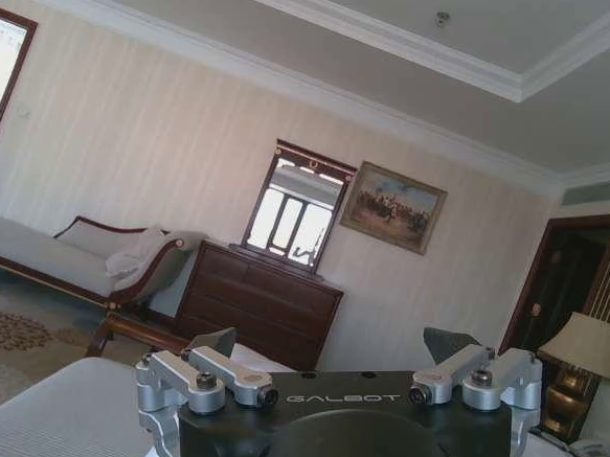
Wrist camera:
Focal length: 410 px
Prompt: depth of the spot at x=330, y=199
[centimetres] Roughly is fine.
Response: About 363 centimetres

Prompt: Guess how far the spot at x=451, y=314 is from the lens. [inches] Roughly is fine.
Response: About 144 inches

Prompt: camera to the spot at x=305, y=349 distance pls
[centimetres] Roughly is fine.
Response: About 317 centimetres

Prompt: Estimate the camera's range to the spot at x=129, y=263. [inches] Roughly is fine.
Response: About 122 inches

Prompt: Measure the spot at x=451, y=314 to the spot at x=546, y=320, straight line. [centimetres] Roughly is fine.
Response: About 77 centimetres

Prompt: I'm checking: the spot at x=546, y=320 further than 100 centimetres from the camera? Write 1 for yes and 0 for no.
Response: 1

